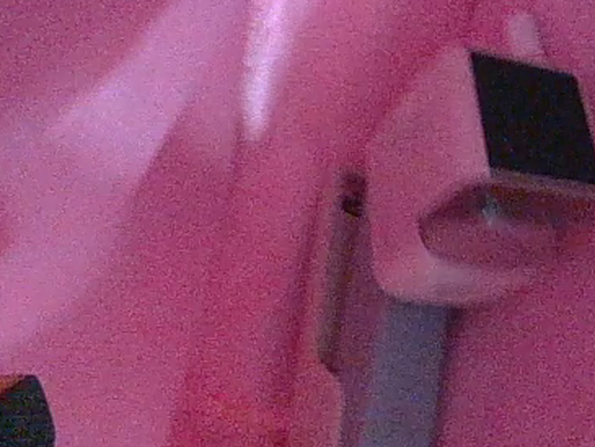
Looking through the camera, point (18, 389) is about 9.5 centimetres away.
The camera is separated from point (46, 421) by 10.0 centimetres.
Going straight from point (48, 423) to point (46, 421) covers 0.1 centimetres.
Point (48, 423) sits 10.1 centimetres from the camera.
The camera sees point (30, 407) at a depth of 9.7 centimetres.
